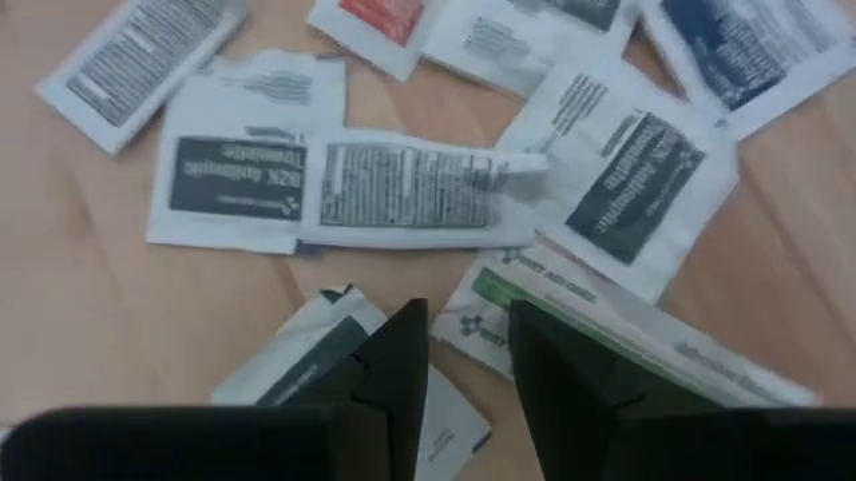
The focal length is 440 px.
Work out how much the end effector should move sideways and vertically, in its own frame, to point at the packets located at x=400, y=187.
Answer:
left by 1.8 centimeters, then up by 3.0 centimeters
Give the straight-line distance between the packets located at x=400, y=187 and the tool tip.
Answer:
about 3.8 centimeters
